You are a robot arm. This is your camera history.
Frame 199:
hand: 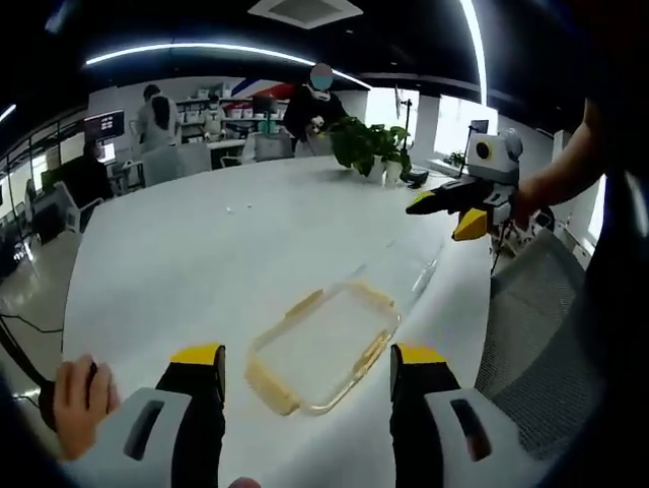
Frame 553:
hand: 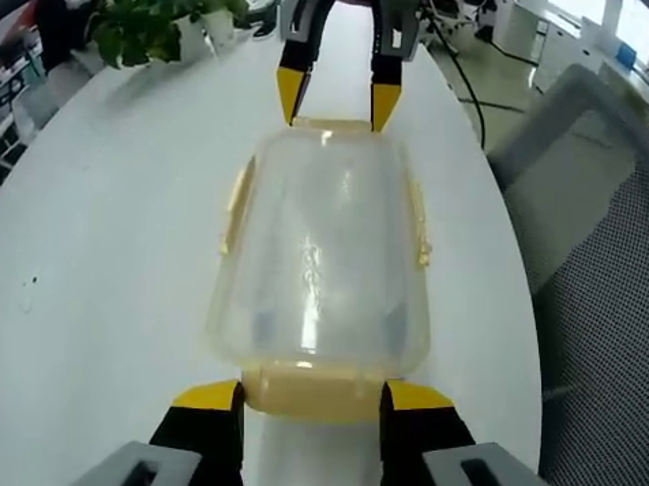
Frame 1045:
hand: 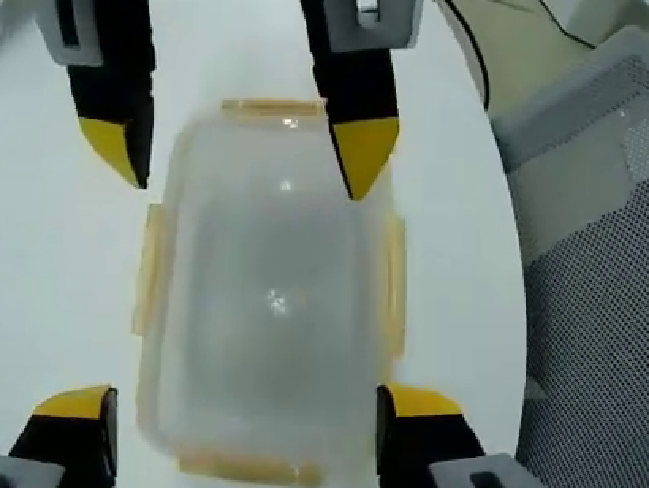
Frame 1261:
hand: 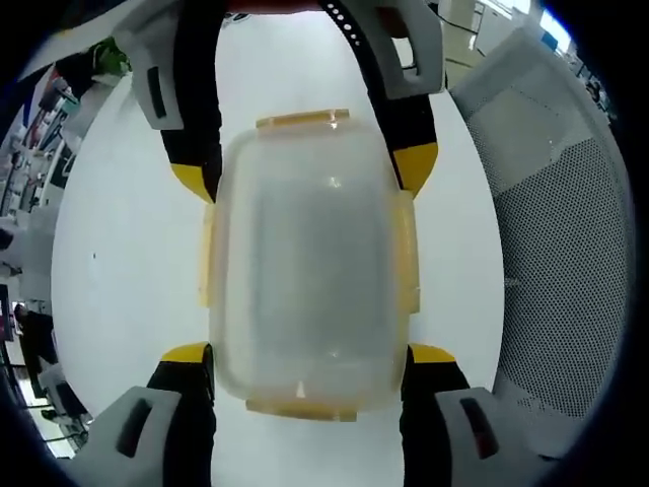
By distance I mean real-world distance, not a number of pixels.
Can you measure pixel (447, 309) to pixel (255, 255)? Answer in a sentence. The estimated distance from pixel (255, 255) to pixel (447, 309) is 163 mm.
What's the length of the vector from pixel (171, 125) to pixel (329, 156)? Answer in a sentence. The Euclidean distance from pixel (171, 125) to pixel (329, 156) measures 105 mm.
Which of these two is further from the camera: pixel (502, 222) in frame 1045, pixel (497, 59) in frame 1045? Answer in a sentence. Seen from the camera, of pixel (502, 222) in frame 1045 and pixel (497, 59) in frame 1045 the further one is pixel (497, 59) in frame 1045.
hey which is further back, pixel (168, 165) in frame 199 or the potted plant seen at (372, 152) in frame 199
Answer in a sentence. Depth comparison of pixel (168, 165) in frame 199 and the potted plant seen at (372, 152) in frame 199: the farther is pixel (168, 165) in frame 199.
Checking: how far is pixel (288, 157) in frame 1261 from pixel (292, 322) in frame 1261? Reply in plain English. Straight-line distance, pixel (288, 157) in frame 1261 to pixel (292, 322) in frame 1261: 113 mm.
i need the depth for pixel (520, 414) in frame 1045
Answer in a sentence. Pixel (520, 414) in frame 1045 is at a depth of 197 mm.
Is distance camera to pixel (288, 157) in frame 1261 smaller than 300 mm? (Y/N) Y
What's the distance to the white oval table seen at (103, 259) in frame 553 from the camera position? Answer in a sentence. From where the picture was taken, the white oval table seen at (103, 259) in frame 553 is about 259 mm away.
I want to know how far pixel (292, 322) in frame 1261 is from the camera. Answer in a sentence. Pixel (292, 322) in frame 1261 lies at roughly 132 mm from the camera.
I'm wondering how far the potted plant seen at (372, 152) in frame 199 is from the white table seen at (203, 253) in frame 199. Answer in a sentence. The Euclidean distance from the white table seen at (203, 253) in frame 199 to the potted plant seen at (372, 152) in frame 199 measures 729 mm.
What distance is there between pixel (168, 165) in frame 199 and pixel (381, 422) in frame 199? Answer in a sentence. The 3D distance between pixel (168, 165) in frame 199 and pixel (381, 422) in frame 199 comes to 1455 mm.
